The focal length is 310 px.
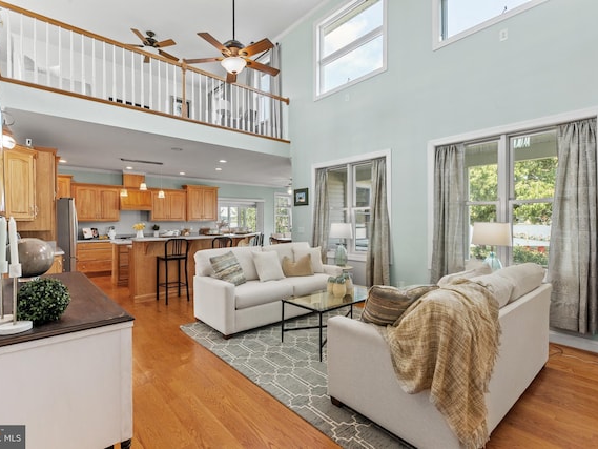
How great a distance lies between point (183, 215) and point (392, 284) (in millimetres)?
6665

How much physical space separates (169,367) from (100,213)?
6620 millimetres

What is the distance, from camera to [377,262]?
4.95 meters

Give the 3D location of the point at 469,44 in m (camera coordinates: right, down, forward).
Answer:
(2.16, -2.28, 4.02)

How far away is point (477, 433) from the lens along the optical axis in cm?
152

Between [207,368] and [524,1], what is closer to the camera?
[207,368]

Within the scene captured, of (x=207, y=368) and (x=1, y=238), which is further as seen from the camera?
(x=207, y=368)

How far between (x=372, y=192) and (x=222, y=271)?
2.74 meters

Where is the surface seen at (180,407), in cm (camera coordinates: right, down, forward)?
(-84, 130, 218)

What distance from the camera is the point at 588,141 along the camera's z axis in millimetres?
3219

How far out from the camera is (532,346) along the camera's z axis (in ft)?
7.91

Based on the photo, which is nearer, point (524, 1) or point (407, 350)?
point (407, 350)

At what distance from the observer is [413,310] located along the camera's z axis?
1.76m

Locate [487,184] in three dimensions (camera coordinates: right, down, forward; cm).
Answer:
(237, -50, 400)

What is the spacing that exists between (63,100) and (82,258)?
4641 mm

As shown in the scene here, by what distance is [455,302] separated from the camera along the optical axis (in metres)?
1.64

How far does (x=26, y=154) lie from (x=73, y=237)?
201cm

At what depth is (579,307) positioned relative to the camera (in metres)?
3.22

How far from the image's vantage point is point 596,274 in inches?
125

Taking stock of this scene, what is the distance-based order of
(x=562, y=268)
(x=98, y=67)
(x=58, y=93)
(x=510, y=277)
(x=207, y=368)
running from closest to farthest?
(x=510, y=277) < (x=207, y=368) < (x=562, y=268) < (x=58, y=93) < (x=98, y=67)

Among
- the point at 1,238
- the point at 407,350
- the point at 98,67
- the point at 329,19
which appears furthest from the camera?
the point at 98,67

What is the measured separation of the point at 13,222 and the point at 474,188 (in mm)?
4522

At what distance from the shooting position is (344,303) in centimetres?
315
